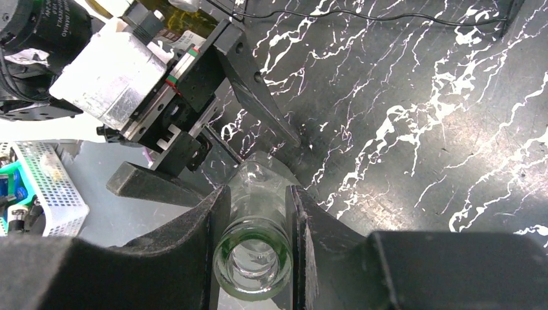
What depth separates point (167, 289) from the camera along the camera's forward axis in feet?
0.203

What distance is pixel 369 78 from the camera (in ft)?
1.227

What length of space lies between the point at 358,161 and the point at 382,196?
0.056m

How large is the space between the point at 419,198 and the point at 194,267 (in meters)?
0.336

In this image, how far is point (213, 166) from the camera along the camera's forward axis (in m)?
0.510

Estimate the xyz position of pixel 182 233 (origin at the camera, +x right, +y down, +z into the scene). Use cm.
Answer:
(-2.7, 2.2, 8.1)

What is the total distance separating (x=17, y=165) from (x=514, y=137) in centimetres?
100.6

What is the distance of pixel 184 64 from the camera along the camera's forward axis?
0.188 meters

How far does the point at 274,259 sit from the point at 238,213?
0.086 feet

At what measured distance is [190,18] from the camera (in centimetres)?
42.9

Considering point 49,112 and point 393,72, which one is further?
point 393,72

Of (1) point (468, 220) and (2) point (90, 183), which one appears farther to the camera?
(2) point (90, 183)

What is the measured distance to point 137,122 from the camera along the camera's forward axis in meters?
0.185

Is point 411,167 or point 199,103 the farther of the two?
point 411,167

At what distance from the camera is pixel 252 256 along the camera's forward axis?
10.9 cm

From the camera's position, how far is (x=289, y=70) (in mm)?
432

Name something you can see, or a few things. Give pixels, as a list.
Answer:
- clear wine bottle (254, 258)

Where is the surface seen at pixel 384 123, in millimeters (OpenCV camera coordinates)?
(144, -46, 366)
